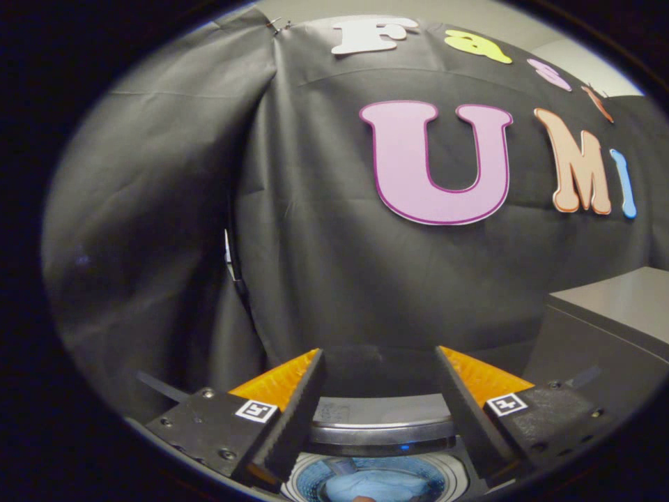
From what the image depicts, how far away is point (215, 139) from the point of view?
0.30m

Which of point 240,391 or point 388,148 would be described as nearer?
point 240,391

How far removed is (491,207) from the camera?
0.36 m

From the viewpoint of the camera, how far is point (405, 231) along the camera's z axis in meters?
0.41

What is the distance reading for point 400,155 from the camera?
38.7 centimetres

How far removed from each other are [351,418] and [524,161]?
2.063ft

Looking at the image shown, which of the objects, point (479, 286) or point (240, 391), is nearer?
point (240, 391)

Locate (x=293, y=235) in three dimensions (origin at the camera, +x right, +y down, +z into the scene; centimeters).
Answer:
(-8.3, -3.5, 44.7)

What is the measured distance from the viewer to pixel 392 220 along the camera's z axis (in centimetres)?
41.7

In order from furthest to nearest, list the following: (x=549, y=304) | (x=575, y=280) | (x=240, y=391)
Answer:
(x=575, y=280)
(x=549, y=304)
(x=240, y=391)

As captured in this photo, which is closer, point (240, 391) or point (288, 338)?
point (240, 391)

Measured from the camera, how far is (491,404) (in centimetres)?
5.1

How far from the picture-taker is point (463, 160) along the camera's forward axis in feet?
1.17

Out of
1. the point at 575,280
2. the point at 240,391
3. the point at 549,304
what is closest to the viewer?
the point at 240,391

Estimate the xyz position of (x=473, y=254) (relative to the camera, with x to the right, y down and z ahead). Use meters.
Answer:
(0.269, 0.007, 0.386)

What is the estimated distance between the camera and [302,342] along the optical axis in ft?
1.45

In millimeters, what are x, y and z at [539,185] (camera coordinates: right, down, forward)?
(413, -168, 312)

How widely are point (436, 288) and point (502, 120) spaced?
1.444ft

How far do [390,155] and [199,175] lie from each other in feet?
1.12

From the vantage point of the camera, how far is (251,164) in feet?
1.29

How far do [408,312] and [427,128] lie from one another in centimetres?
43.4

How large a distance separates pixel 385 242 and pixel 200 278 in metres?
0.34

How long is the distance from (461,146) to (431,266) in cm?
28.5
